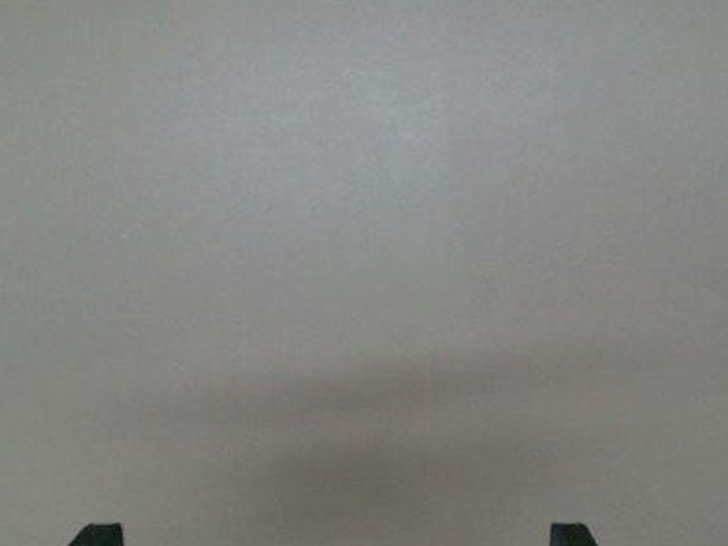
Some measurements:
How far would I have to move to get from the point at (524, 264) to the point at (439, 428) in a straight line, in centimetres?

15

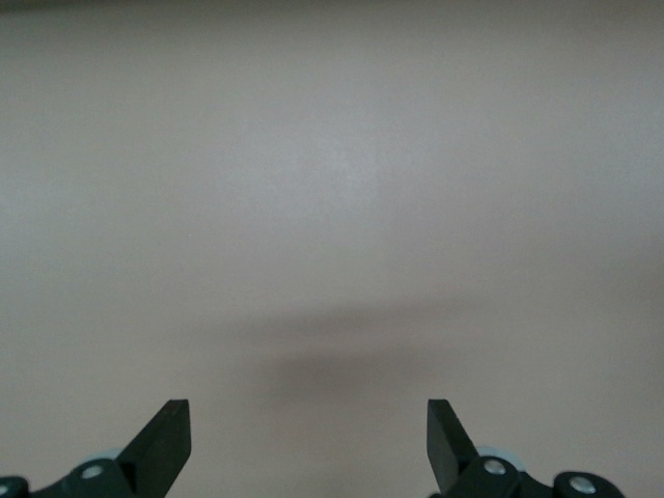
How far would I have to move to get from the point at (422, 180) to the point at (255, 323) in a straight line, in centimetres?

31

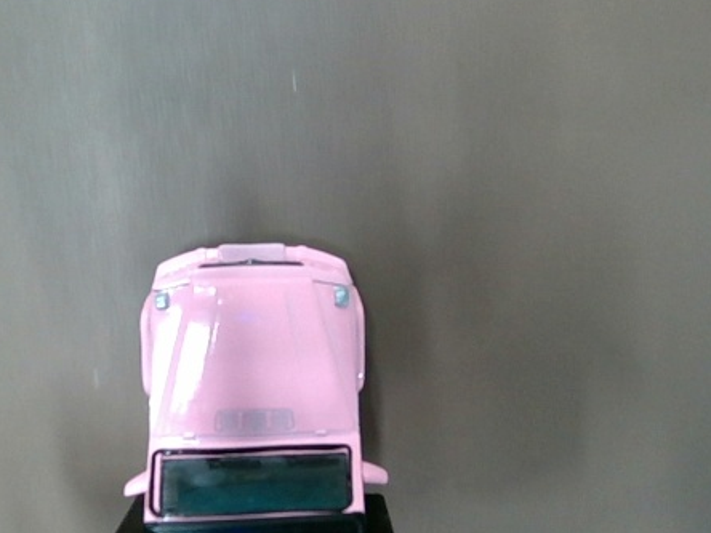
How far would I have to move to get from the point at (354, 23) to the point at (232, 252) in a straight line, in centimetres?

6

